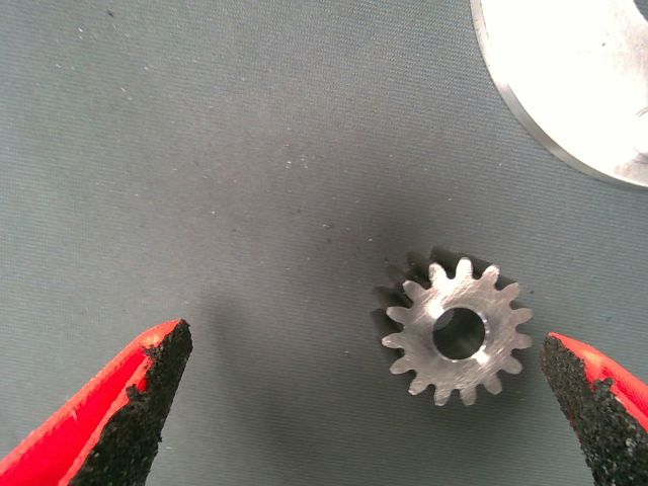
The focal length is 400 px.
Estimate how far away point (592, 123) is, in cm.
12.0
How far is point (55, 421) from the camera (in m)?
0.062
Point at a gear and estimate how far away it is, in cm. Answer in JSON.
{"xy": [464, 293], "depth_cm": 10.6}
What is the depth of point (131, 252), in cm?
12.3
